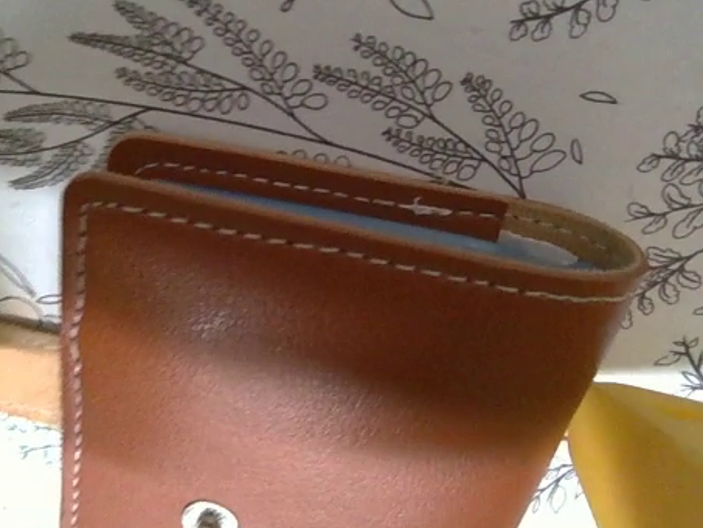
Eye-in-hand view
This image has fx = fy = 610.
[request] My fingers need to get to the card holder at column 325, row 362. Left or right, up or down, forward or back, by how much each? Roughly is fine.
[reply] 6 mm to the right; 16 mm up; 7 mm back
